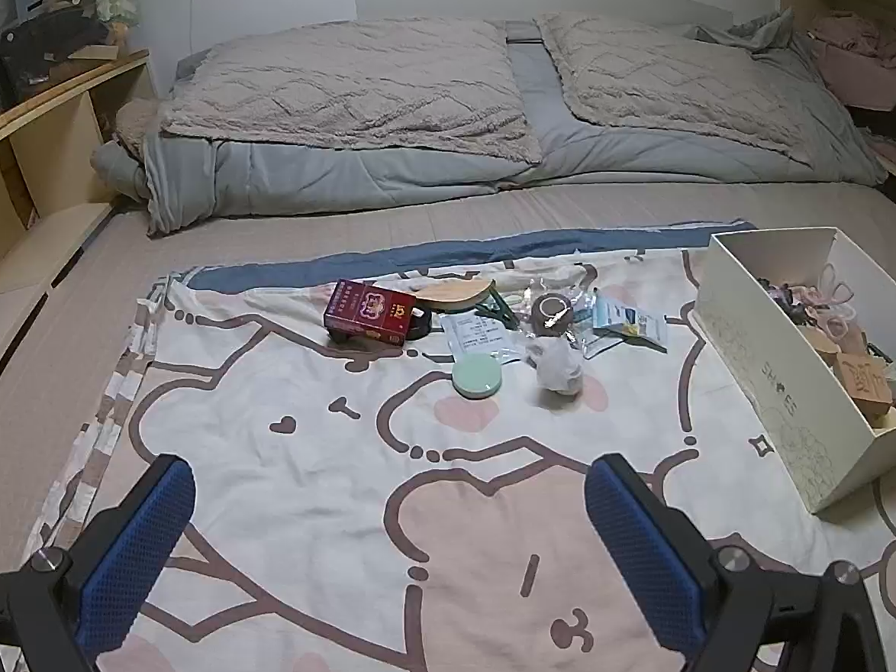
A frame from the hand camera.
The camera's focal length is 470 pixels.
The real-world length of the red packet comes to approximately 3.4 inches.
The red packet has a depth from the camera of 19.2 inches.
